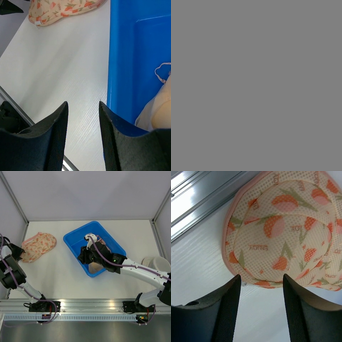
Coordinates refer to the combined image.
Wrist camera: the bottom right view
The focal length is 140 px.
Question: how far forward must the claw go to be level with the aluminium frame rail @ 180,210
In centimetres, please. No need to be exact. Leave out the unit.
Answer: 6

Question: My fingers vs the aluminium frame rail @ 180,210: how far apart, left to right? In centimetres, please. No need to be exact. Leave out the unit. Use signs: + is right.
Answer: -9

